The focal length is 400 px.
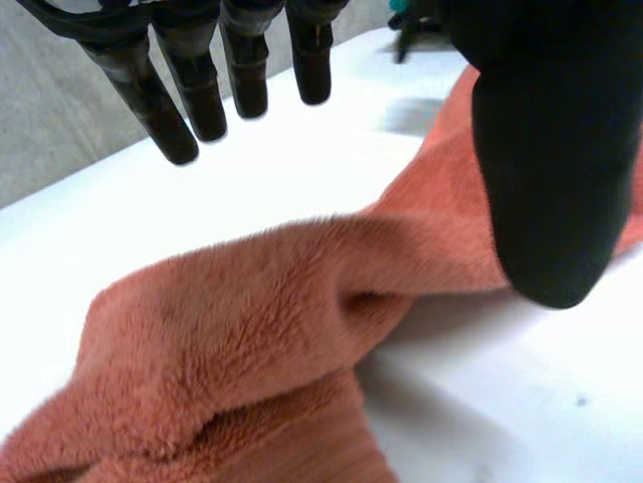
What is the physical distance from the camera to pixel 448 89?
46.3 cm

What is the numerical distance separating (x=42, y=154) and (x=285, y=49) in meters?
0.439

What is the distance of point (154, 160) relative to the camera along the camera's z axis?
1.769 ft

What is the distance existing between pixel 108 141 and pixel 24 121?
10.8cm

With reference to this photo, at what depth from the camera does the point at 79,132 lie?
0.593 metres

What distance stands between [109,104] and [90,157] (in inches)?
3.45

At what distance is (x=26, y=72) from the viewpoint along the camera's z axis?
0.527 meters

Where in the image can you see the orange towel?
(240,333)

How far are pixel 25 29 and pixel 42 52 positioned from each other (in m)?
0.029

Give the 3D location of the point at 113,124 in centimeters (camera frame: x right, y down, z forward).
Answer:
(-33.1, -19.0, 61.9)

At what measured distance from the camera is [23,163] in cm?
56.2

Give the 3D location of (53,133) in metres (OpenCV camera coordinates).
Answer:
(-0.394, -0.163, 0.572)

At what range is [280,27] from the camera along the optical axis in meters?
0.701

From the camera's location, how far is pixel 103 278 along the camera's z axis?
34.3 cm

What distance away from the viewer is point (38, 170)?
57.7 cm
